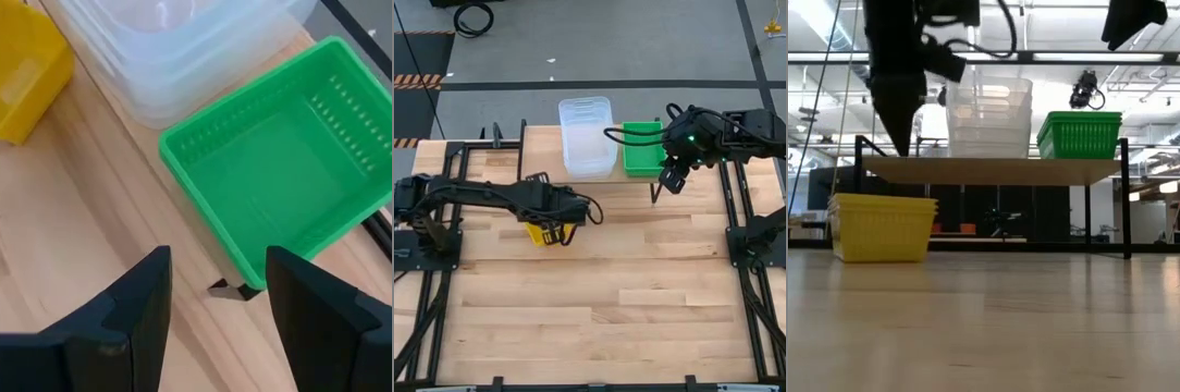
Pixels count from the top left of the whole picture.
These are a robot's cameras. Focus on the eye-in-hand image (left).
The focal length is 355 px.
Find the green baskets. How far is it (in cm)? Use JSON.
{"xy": [302, 169], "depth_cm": 27.8}
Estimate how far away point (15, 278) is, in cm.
40.3
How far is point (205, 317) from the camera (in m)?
0.408
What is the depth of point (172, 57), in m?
0.217
